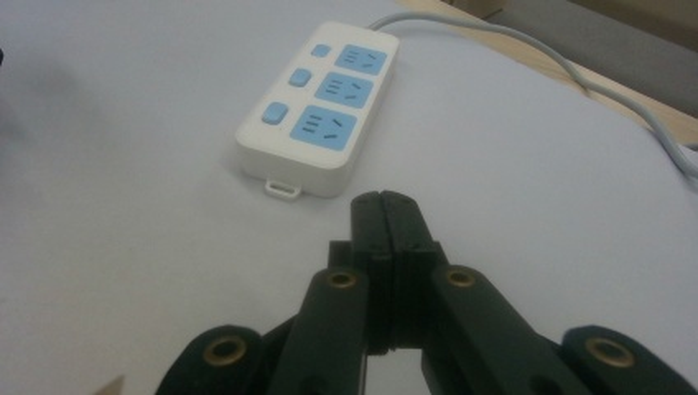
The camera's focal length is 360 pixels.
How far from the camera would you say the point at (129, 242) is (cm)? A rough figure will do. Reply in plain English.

The point at (129, 242) appears at a camera distance of 20 cm.

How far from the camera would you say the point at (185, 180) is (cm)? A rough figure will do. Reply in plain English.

The point at (185, 180) appears at a camera distance of 23 cm.

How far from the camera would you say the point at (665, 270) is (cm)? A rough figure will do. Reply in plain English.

The point at (665, 270) appears at a camera distance of 22 cm.

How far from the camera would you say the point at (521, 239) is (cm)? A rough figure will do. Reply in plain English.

The point at (521, 239) appears at a camera distance of 22 cm.

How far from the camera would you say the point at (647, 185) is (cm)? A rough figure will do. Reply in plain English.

The point at (647, 185) appears at a camera distance of 26 cm.

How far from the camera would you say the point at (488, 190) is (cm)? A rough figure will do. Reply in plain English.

The point at (488, 190) appears at a camera distance of 24 cm.

